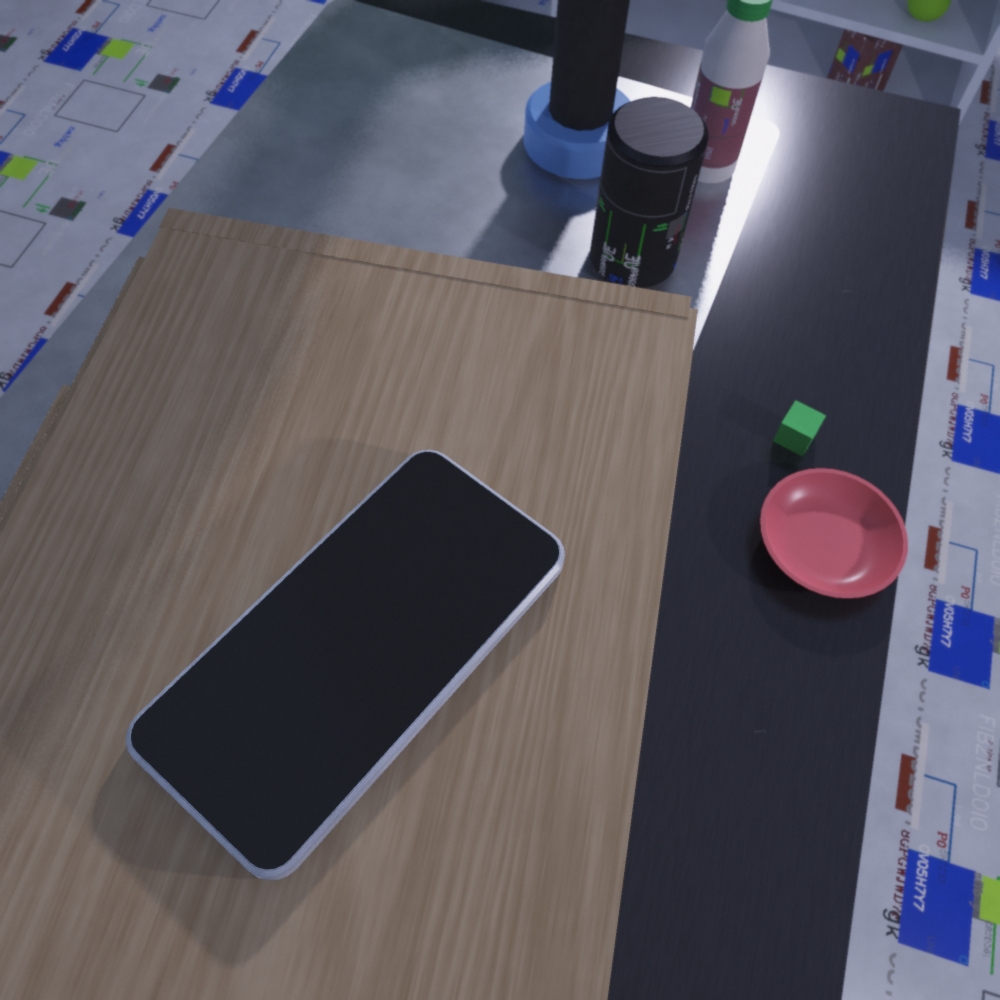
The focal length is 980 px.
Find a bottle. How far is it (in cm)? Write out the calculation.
Pixel: (731, 83)
Opposite edges: (696, 81), (757, 96)
Size in pixels = sqrt((757 - 696)^2 + (96 - 81)^2) = 63 px
Physical size ≈ 4.6 cm
Distance = focal length * physical size / size in pixels = 980 * 4.6 / 63 = 71.6 cm
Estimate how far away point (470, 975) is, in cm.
27.8
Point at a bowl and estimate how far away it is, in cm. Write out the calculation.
Pixel: (834, 533)
Opposite edges: (767, 496), (900, 569)
Size in pixels = sqrt((900 - 767)^2 + (569 - 496)^2) = 152 px
Physical size ≈ 9.1 cm
Distance = focal length * physical size / size in pixels = 980 * 9.1 / 152 = 58.7 cm
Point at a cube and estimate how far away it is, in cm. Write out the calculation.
Pixel: (799, 428)
Opposite edges: (787, 448), (809, 408)
Size in pixels = sqrt((809 - 787)^2 + (448 - 408)^2) = 46 px
Physical size ≈ 3.0 cm
Distance = focal length * physical size / size in pixels = 980 * 3.0 / 46 = 63.9 cm
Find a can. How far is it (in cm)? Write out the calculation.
Pixel: (646, 189)
Opposite edges: (599, 183), (692, 199)
Size in pixels = sqrt((692 - 599)^2 + (199 - 183)^2) = 94 px
Physical size ≈ 6.3 cm
Distance = focal length * physical size / size in pixels = 980 * 6.3 / 94 = 65.7 cm
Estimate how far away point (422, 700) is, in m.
0.310
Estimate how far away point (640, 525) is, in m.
0.352
